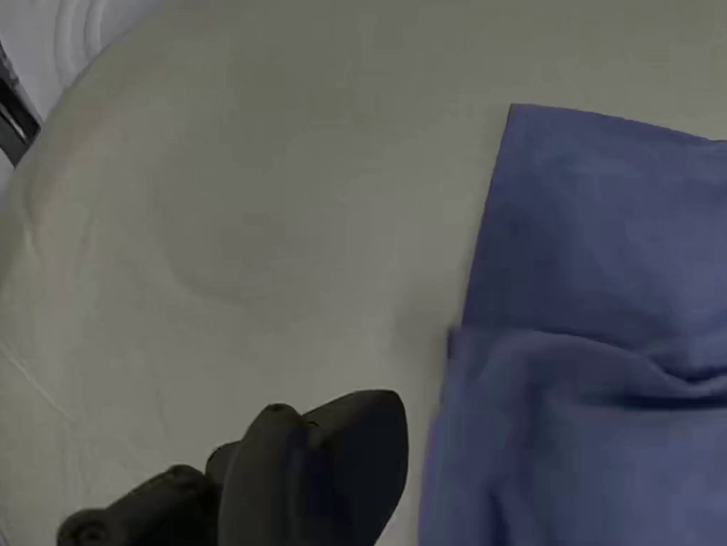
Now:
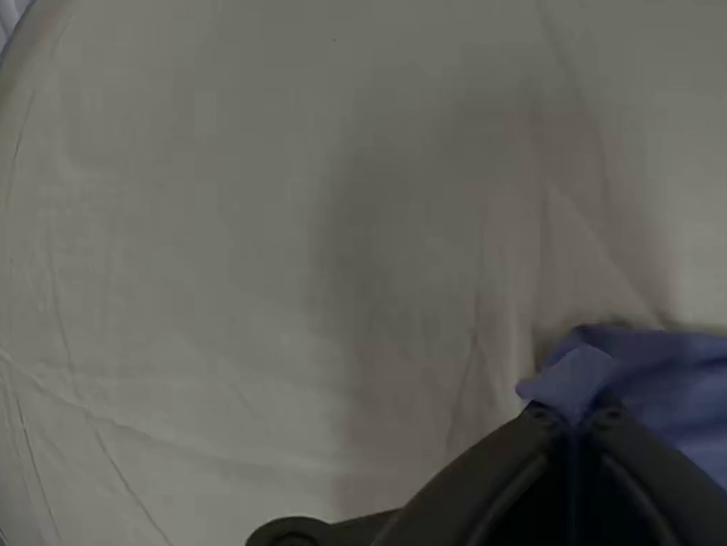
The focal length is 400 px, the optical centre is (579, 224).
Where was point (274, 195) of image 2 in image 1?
[395, 379]
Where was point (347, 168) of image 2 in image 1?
[457, 365]
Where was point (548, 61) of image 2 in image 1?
[602, 286]
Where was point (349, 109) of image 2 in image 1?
[453, 317]
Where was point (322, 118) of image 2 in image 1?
[431, 321]
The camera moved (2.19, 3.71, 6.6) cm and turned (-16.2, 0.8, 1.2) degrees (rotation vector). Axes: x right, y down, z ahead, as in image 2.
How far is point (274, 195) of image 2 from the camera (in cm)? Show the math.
Same point in image 1: (395, 379)
Lens distortion: too large to triangulate
Depth by eye ≈ 12.1 cm
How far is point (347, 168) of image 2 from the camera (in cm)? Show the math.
Same point in image 1: (457, 365)
Lens distortion: too large to triangulate
Depth by eye ≈ 12.8 cm
